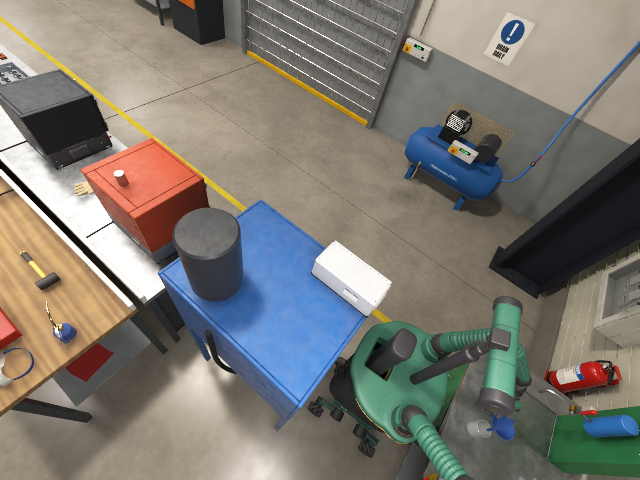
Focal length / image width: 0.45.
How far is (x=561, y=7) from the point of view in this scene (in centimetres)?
278.2

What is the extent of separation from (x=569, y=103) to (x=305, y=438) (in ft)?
13.291

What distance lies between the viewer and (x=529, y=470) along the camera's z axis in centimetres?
162.6

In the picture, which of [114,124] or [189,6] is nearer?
[114,124]

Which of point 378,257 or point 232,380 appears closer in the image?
point 232,380

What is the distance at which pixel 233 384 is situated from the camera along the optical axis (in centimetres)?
238.2

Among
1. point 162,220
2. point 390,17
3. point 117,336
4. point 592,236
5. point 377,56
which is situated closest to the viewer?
point 162,220

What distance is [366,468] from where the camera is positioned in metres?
2.221

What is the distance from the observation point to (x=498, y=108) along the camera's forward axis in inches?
139.97

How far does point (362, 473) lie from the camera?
2199 mm

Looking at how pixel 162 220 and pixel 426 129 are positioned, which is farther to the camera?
pixel 426 129

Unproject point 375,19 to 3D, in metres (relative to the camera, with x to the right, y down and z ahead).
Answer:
(0.684, -2.716, 3.736)

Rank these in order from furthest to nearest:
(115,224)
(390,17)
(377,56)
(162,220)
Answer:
(377,56) → (390,17) → (115,224) → (162,220)

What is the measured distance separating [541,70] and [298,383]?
12.607 feet

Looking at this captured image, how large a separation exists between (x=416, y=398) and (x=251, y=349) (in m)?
0.867

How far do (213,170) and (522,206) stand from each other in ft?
13.193

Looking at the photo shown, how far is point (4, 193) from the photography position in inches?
78.12

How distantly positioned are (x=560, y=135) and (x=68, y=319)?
4.646 metres

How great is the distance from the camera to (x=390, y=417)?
1406 millimetres

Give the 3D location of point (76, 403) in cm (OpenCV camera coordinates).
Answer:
(-156.9, 105.3, 195.4)

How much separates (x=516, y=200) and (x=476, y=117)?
48.83 inches

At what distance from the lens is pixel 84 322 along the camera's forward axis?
166.5cm

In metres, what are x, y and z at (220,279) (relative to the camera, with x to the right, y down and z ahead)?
(-0.364, 0.145, 1.110)
